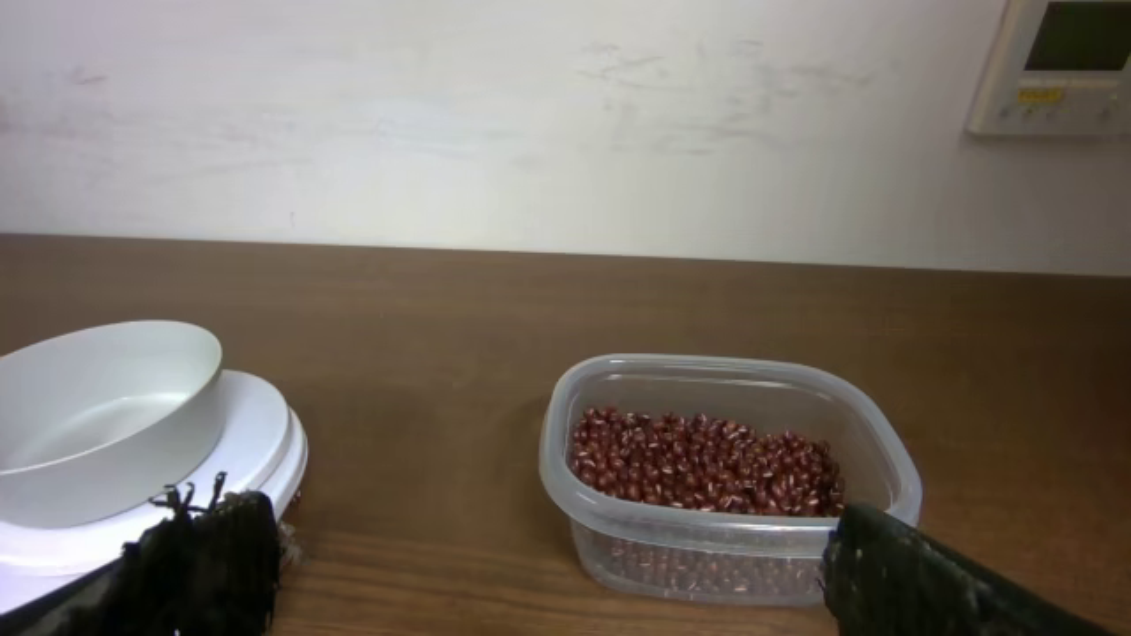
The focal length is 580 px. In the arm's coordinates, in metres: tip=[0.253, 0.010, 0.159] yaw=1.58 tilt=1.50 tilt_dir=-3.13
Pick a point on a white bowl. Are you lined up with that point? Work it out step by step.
White bowl: at (98, 419)
Going straight down, the gripper lands: below the picture
Offset right in the picture ≈ -0.259 m
Offset up in the picture ≈ 0.180 m
Picture right, in the arm's axes = (cos(yaw), sin(yaw)) = (cos(1.58), sin(1.58)) = (-0.009, 1.000)
Picture up, in the arm's axes = (-sin(yaw), cos(yaw)) = (-1.000, -0.009)
Move = offset right * picture right + offset up * picture up = -0.259 * (-0.009, 1.000) + 0.180 * (-1.000, -0.009) = (-0.178, -0.261) m
Target = tip + move = (0.253, 0.010) + (-0.178, -0.261) = (0.075, -0.251) m
Distance to move = sqrt((-0.178)^2 + (-0.261)^2) = 0.316 m
Lined up (within 0.02 m)? 0.316 >= 0.02, so no
